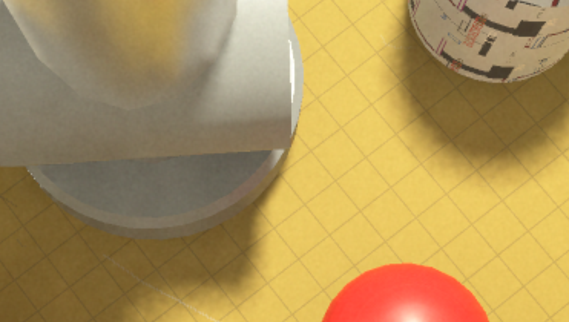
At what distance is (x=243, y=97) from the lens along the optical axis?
44.1 centimetres

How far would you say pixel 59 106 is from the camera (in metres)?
0.437

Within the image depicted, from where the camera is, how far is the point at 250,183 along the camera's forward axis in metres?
0.528

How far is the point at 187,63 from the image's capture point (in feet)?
1.340

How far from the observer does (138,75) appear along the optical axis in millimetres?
398

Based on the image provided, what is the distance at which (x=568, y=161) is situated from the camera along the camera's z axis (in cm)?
56.8
